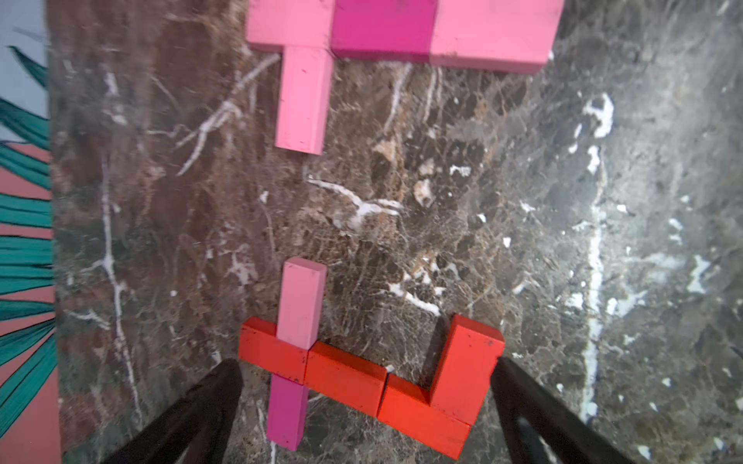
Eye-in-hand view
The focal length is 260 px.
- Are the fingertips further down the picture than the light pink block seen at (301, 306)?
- Yes.
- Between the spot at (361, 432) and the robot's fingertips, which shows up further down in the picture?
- The spot at (361, 432) is further down in the picture.
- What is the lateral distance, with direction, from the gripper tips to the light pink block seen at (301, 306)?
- 4.7 cm left or so.
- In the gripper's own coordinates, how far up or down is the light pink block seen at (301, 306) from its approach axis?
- Move the gripper 5.0 cm down.
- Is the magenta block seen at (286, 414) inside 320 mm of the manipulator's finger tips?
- Yes
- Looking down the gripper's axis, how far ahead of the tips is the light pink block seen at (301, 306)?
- 8.6 cm.
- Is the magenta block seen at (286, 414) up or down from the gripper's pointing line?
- Move down.
